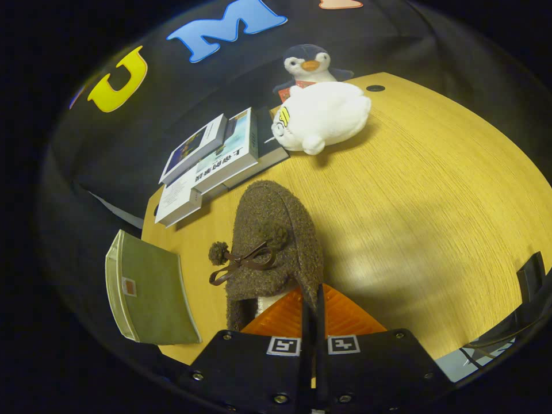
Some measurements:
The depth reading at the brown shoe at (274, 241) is 143 millimeters.
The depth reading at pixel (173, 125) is 602 millimeters.
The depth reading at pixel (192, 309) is 320 millimeters.
